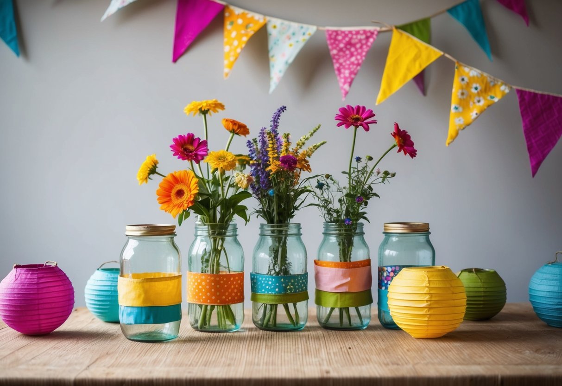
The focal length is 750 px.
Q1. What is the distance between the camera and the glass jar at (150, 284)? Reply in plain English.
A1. Along the camera's viewing axis, the glass jar at (150, 284) is 43.8 inches out.

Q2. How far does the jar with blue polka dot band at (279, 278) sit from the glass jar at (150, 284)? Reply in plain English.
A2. Measured point to point, the glass jar at (150, 284) and the jar with blue polka dot band at (279, 278) are 7.7 inches apart.

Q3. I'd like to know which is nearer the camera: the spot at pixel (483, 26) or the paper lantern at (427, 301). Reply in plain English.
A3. In the depth comparison of the spot at pixel (483, 26) and the paper lantern at (427, 301), the closer one is the paper lantern at (427, 301).

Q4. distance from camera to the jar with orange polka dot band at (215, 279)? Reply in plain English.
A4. The depth at the jar with orange polka dot band at (215, 279) is 45.3 inches.

